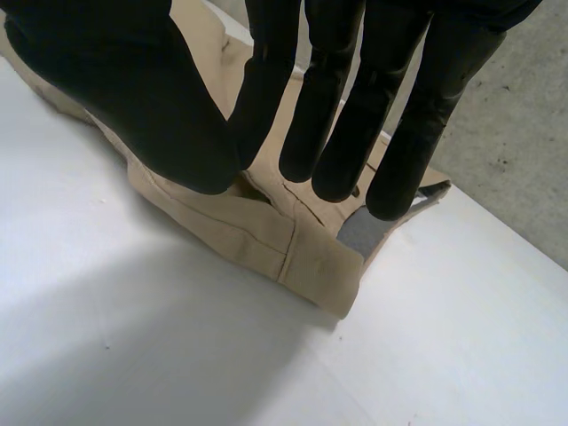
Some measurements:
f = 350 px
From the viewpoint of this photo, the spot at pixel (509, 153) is 56.1 cm away.
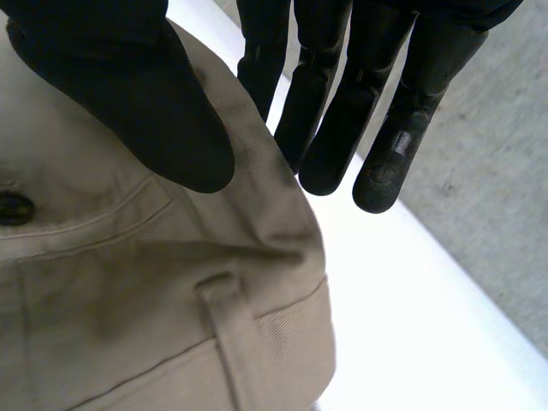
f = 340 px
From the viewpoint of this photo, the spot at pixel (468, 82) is 53.2 cm away.
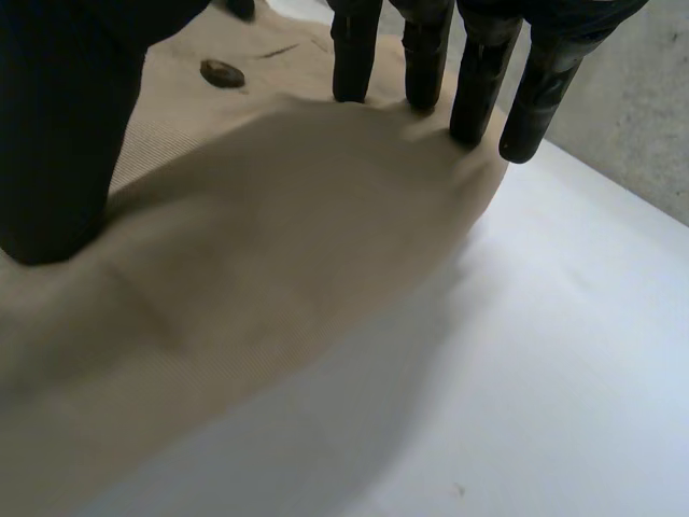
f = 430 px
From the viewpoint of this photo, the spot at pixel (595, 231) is 41.0 cm away.
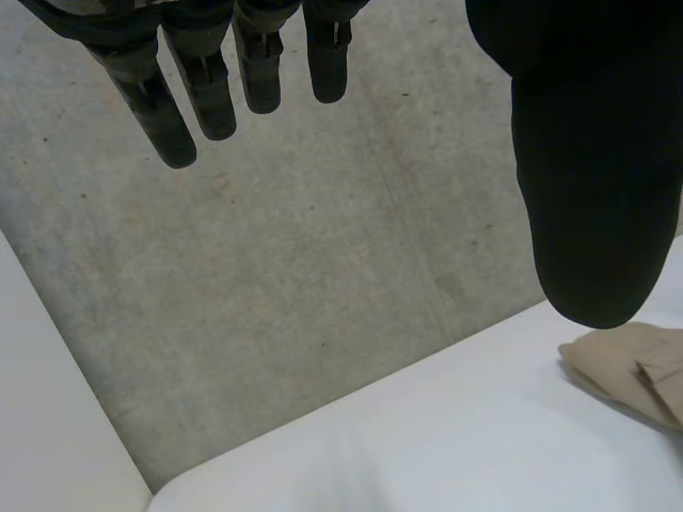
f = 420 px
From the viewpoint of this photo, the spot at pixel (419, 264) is 71.4 cm away.
